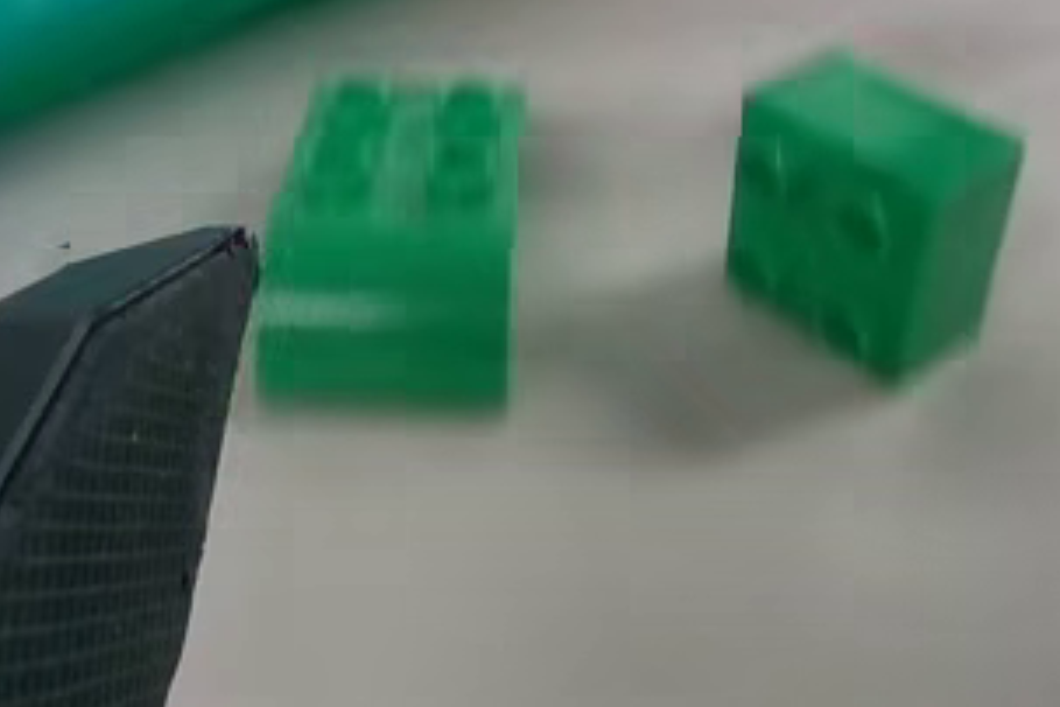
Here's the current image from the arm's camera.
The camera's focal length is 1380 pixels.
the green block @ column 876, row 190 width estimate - 3.7 centimeters
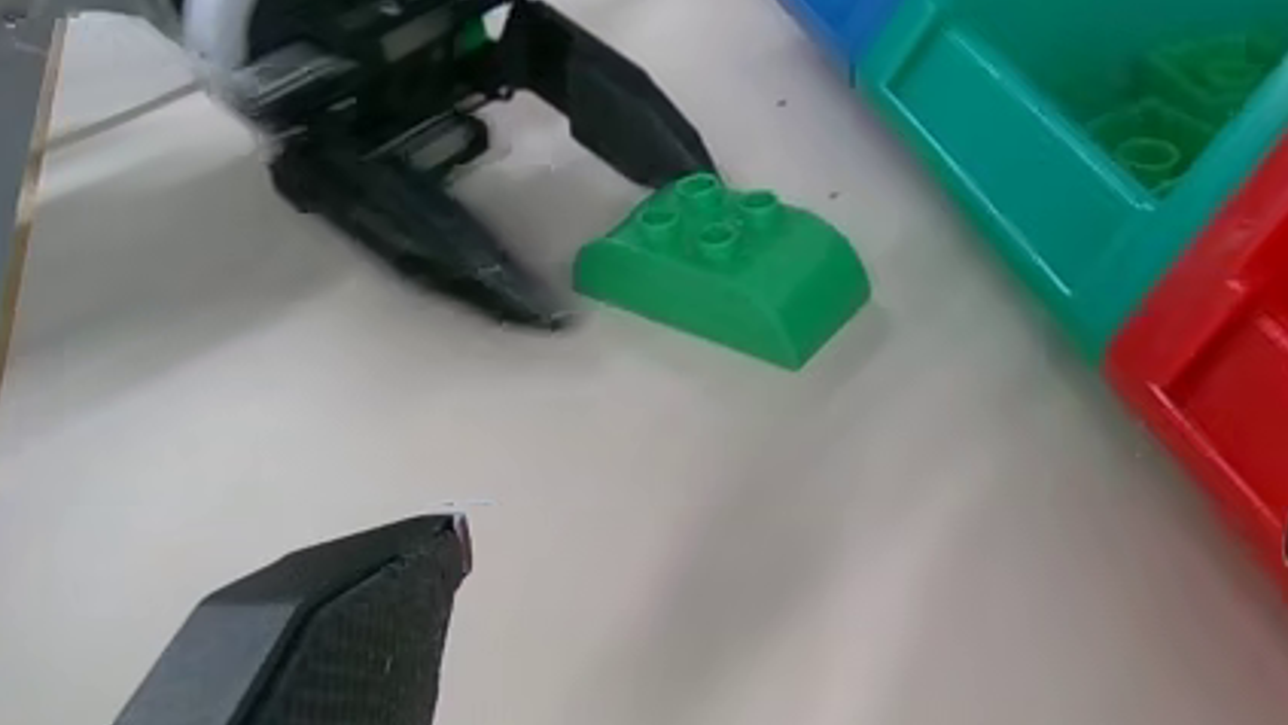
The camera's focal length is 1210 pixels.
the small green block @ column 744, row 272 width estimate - 3.4 centimeters
